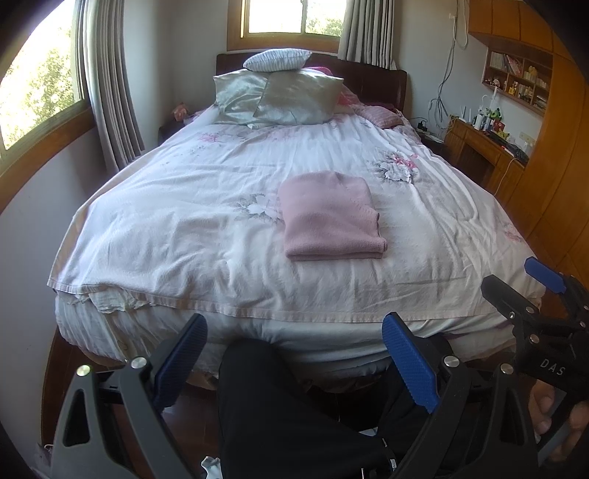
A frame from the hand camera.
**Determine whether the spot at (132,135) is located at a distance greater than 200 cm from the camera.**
no

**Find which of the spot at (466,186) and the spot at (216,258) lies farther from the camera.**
the spot at (466,186)

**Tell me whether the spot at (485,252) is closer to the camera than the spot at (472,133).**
yes

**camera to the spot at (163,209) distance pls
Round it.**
49 cm

